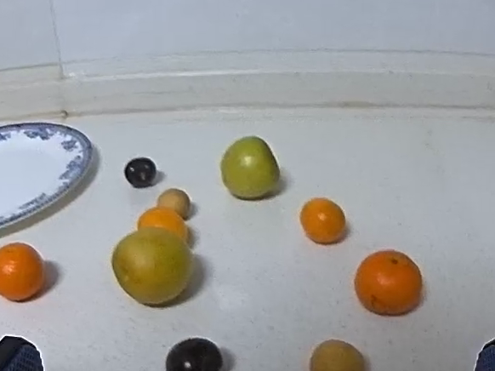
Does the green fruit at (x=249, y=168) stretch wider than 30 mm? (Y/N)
Y
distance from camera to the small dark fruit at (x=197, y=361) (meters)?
About 0.26 m
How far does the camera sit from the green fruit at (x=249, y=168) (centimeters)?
About 41 cm
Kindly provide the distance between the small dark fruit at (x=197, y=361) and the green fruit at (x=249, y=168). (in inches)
About 7 in
